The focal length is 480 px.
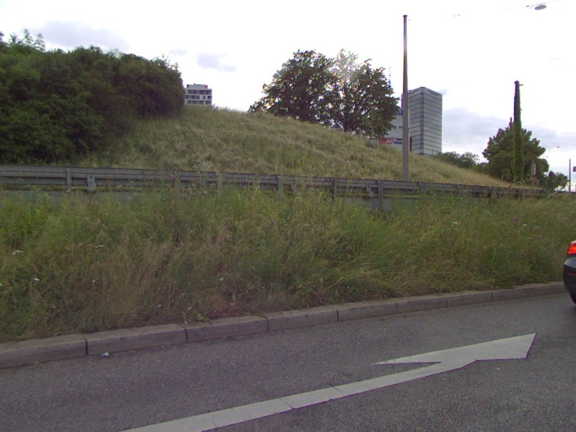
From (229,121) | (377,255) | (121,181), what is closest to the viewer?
(121,181)

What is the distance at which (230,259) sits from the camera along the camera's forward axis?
599cm

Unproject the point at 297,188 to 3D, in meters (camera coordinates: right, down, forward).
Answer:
(0.16, -0.47, 8.69)

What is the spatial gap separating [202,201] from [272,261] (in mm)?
1667

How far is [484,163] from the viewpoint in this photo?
184 feet

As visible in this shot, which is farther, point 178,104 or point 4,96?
point 178,104

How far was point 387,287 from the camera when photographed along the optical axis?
6.99 m

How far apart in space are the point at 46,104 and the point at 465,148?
224 ft

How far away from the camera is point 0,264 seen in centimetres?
509

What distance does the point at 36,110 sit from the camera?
21.5 meters

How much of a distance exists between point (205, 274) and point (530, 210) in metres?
8.47

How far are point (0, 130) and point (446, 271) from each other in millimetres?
19517

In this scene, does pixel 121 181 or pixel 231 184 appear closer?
pixel 121 181

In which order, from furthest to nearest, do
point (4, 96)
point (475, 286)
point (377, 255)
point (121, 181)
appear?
1. point (4, 96)
2. point (475, 286)
3. point (377, 255)
4. point (121, 181)

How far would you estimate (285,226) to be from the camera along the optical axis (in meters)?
7.58

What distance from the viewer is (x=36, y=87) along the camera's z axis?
2214 cm

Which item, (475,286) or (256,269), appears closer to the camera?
(256,269)

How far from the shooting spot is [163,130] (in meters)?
28.9

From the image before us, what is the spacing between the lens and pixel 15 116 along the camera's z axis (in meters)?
19.4

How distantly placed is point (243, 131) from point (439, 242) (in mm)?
24816

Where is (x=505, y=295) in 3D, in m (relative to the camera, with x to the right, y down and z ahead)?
(3.25, 1.15, 7.78)

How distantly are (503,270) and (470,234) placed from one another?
2.78 ft

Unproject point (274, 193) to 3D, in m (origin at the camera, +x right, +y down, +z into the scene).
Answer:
(-0.24, -0.37, 8.28)
